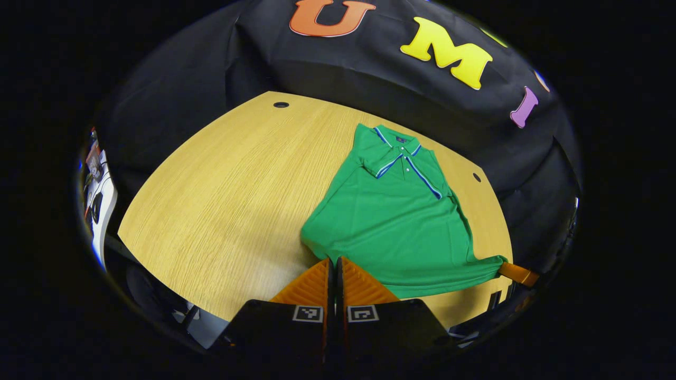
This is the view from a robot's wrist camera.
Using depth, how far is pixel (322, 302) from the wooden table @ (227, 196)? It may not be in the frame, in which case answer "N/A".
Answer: Looks like 23.7 cm.
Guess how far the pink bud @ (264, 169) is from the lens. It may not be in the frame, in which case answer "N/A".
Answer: N/A
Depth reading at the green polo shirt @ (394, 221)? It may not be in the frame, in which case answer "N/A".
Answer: Approximately 27.8 cm.
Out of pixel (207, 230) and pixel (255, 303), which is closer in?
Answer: The nearer one is pixel (255, 303).
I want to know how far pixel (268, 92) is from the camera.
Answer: Depth: 53.1 cm.
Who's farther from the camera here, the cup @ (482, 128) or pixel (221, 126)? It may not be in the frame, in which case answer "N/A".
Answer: N/A
